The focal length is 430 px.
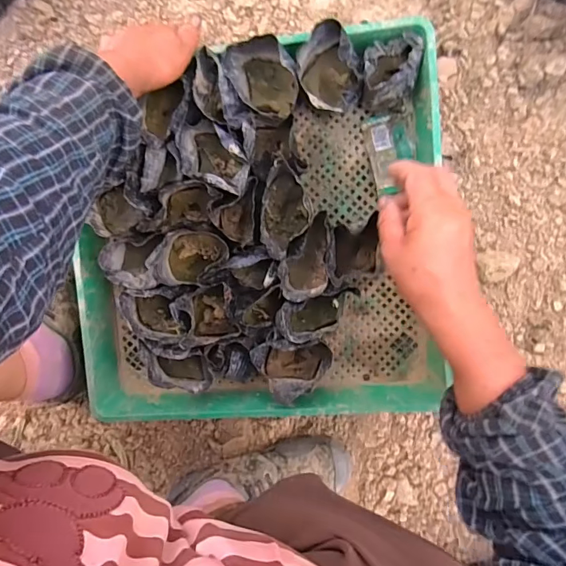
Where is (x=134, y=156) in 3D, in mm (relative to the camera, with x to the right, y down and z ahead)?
(-171, -145, 487)

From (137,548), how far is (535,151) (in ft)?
1.96

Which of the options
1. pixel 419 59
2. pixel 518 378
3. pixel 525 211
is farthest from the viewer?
pixel 525 211

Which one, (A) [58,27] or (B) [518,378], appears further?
(A) [58,27]

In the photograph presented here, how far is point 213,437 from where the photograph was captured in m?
0.60

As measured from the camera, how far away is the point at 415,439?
585mm

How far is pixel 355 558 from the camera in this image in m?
0.26

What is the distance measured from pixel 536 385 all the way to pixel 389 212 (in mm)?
181

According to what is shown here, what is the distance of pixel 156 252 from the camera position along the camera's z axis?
467 mm

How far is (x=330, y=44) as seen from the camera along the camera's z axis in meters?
0.44

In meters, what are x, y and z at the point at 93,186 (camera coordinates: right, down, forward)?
(-0.144, -0.073, 0.322)

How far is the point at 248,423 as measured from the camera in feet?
1.93

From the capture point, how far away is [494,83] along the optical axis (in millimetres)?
536

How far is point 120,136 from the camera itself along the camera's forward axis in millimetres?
359

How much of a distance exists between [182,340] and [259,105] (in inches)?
10.89

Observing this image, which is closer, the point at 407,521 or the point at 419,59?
the point at 419,59

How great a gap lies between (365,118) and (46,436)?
0.62 m

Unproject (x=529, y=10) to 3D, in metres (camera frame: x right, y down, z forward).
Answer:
(0.302, -0.336, 0.519)

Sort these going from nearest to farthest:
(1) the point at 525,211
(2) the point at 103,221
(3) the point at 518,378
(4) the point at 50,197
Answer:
(4) the point at 50,197, (3) the point at 518,378, (2) the point at 103,221, (1) the point at 525,211

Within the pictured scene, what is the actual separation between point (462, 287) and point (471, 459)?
136mm

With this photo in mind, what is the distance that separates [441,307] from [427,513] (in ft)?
1.31

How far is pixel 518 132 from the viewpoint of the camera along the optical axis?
54.6 cm
